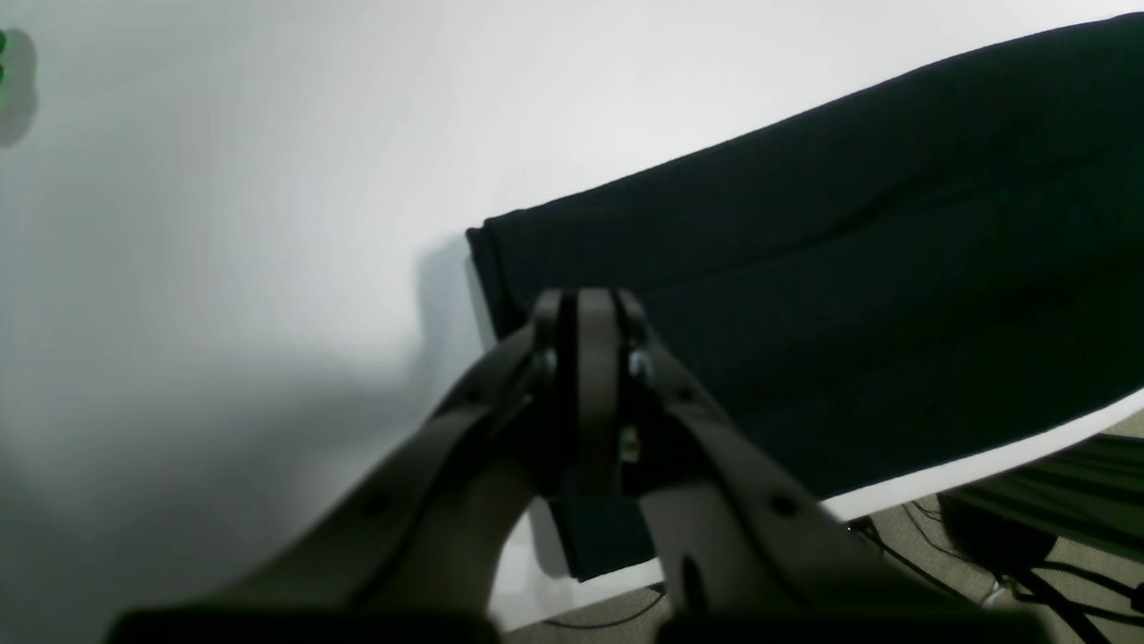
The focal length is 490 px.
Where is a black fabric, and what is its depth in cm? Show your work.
Location: (879, 258)
Opposite edges: (800, 114), (915, 469)
Apparent span = √((915 − 800)² + (469 − 114)²) = 373 px
Physical span ≈ 16.7 cm
Distance = focal length × physical span / apparent span = 490 × 16.7 / 373 = 21.9 cm
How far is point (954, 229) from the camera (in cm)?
21.5
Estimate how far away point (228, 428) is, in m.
0.236
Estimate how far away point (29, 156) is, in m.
0.248
